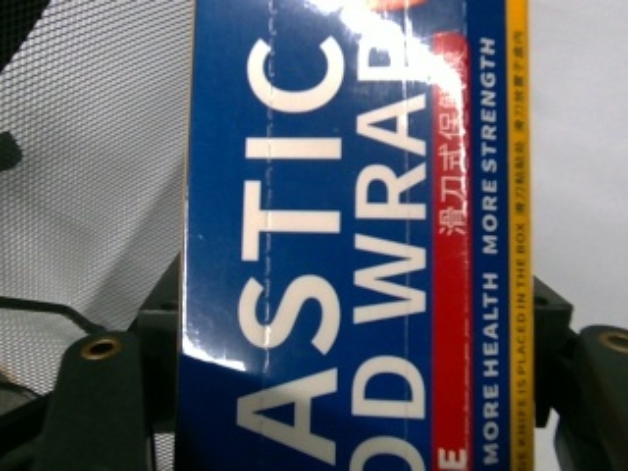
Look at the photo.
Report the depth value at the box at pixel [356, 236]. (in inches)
The box at pixel [356, 236] is at a depth of 2.6 in.
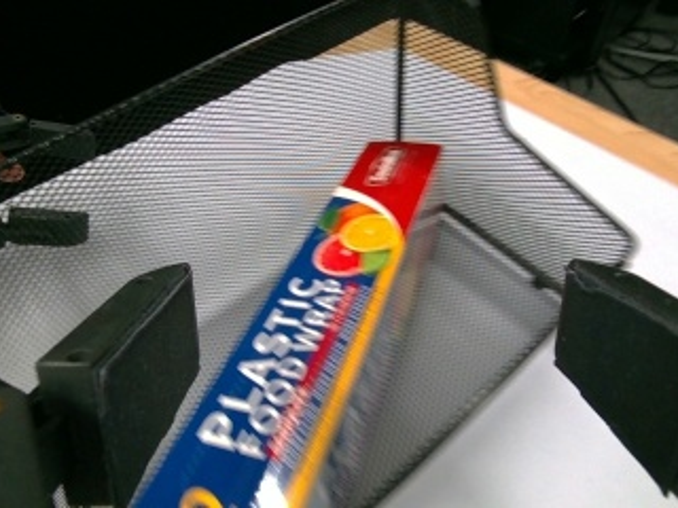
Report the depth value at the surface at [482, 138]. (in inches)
The surface at [482, 138] is at a depth of 11.0 in.
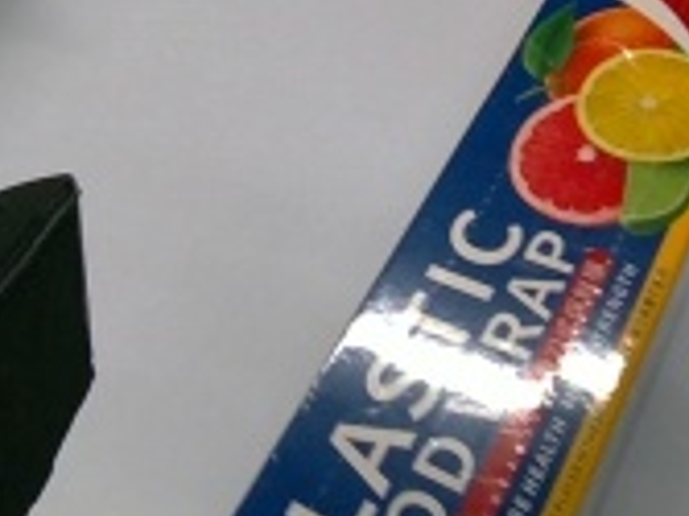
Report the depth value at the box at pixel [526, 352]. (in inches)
The box at pixel [526, 352] is at a depth of 6.5 in.
